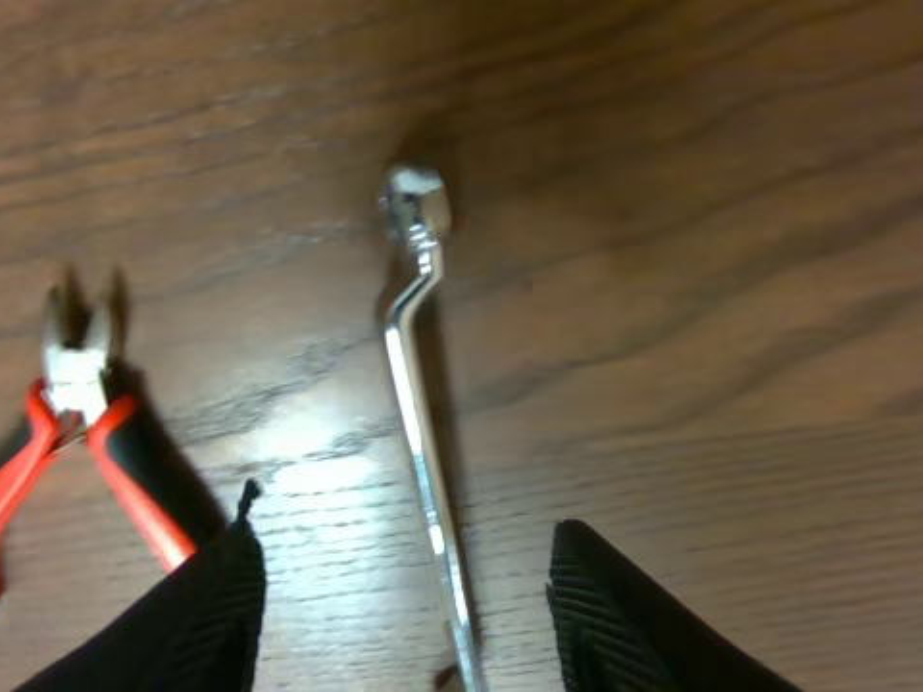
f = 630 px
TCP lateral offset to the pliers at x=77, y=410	left by 3.1 inches
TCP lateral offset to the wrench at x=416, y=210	right by 0.1 inches
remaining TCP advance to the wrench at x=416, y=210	2.4 inches
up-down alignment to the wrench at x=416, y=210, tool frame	up by 1.6 inches
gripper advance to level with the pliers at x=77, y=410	2.3 inches
